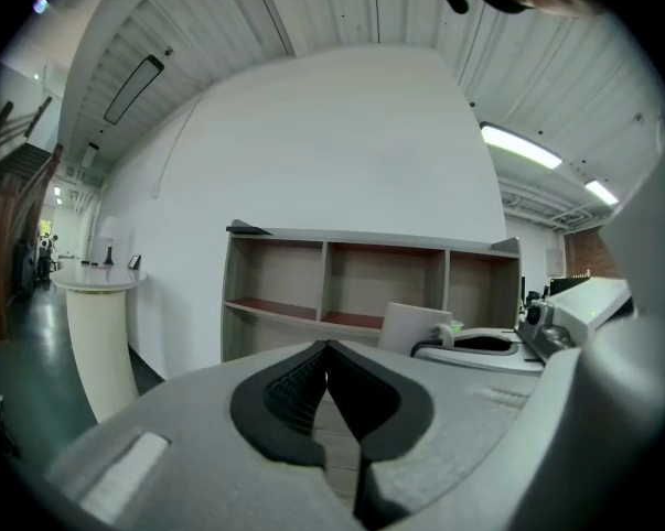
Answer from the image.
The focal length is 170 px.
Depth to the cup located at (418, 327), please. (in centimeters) 15.7
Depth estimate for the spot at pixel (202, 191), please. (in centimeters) 69.0
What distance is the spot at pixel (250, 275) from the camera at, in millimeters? 585
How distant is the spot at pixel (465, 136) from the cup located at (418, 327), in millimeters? 869
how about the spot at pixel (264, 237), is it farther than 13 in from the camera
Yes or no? yes
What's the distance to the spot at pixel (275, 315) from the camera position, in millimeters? 429
